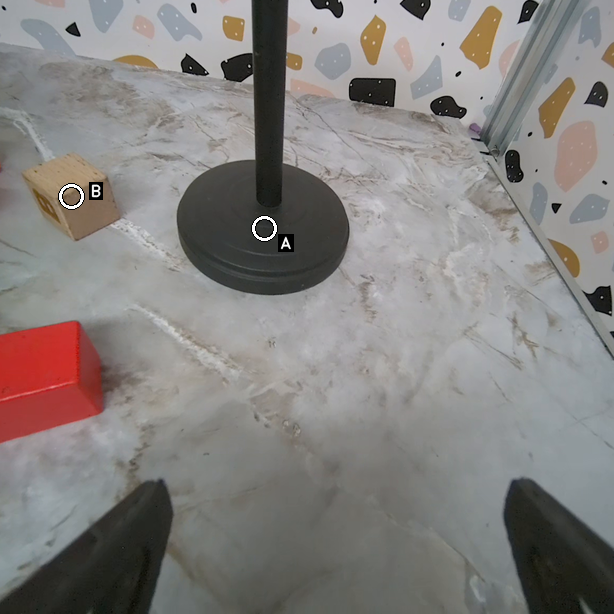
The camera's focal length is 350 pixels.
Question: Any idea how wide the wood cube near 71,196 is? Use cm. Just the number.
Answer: 4

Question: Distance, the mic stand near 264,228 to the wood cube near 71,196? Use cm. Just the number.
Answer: 10

